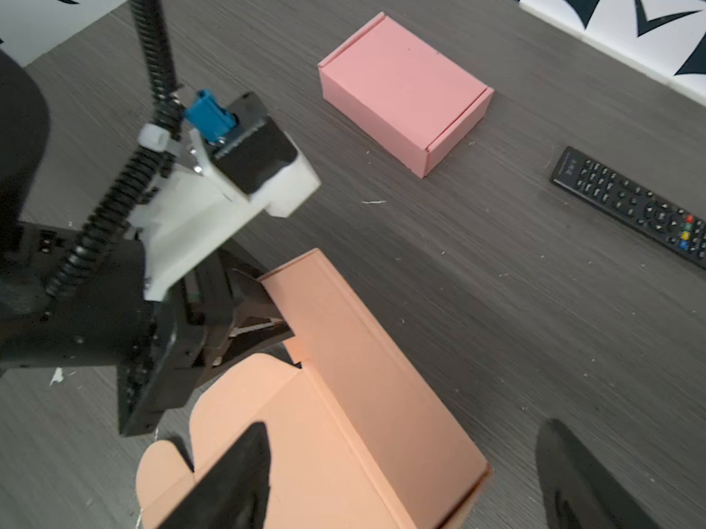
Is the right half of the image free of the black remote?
no

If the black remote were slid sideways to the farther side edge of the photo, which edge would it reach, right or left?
left

